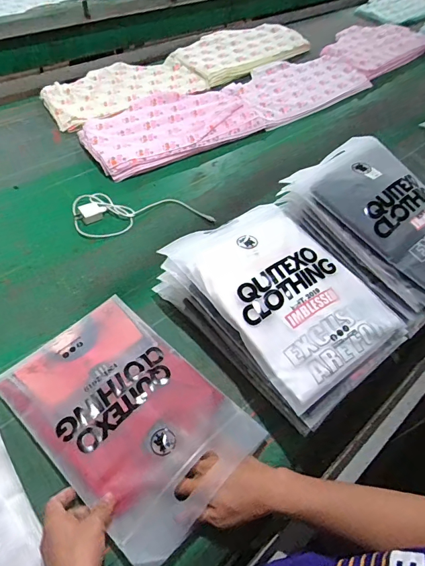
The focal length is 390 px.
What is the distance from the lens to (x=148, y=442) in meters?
0.56

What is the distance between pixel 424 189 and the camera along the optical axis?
2.386ft

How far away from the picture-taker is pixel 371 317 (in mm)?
604

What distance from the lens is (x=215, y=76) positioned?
125.4cm

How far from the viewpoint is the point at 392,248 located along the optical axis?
661mm

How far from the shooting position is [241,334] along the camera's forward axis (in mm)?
575

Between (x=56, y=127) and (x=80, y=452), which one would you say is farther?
(x=56, y=127)

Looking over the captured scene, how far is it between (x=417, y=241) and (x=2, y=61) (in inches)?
69.60

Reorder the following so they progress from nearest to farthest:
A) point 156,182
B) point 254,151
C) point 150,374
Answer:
point 150,374 < point 156,182 < point 254,151

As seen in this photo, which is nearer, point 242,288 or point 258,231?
point 242,288

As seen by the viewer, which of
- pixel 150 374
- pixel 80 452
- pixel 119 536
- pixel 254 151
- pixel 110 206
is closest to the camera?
pixel 119 536

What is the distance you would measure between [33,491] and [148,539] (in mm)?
173

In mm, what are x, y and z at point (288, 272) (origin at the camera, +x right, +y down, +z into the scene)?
(122, -16, 623)

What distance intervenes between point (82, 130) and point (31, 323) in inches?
22.24

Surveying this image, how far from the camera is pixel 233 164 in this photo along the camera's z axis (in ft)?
3.35

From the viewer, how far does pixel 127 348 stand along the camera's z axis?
649mm

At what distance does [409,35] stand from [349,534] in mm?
1872

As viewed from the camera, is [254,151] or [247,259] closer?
[247,259]

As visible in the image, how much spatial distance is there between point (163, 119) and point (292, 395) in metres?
0.84

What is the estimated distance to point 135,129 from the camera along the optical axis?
40.38 inches

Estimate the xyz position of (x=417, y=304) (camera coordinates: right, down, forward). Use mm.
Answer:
(338, 35, 642)

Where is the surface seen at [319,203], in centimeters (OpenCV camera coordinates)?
(19.5, -14.6, 70.5)
